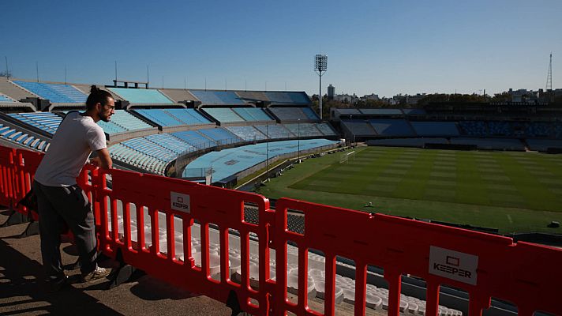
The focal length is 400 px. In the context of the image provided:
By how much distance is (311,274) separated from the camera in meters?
5.70

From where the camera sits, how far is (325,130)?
220ft

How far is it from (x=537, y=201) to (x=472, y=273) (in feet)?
91.3

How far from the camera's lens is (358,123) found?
233ft

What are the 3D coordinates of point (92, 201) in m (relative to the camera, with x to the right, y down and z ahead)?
(-2.40, 0.56, 5.05)

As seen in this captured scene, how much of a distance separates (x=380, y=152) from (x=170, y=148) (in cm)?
2712

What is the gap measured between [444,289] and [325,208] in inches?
230

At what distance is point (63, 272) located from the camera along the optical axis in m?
4.25

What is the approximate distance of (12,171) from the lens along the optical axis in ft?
21.5

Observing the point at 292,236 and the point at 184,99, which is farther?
the point at 184,99

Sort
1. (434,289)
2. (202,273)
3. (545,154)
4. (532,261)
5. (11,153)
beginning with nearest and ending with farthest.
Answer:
(532,261) < (434,289) < (202,273) < (11,153) < (545,154)

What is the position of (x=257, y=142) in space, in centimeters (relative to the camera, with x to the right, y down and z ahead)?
(-315, -208, 5366)

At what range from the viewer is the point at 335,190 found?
2861 cm

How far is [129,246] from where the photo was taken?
4.64 meters

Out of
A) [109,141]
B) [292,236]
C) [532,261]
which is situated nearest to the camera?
[532,261]

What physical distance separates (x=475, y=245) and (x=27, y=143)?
2257 cm

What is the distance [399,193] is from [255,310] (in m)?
25.9

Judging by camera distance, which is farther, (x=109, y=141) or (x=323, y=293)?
(x=109, y=141)

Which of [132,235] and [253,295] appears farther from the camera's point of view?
[132,235]

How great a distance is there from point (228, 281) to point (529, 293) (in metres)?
2.42

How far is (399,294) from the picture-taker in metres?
2.85

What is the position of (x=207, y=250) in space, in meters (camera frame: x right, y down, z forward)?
(-0.72, 0.90, 3.88)

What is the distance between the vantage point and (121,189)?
4.71 meters
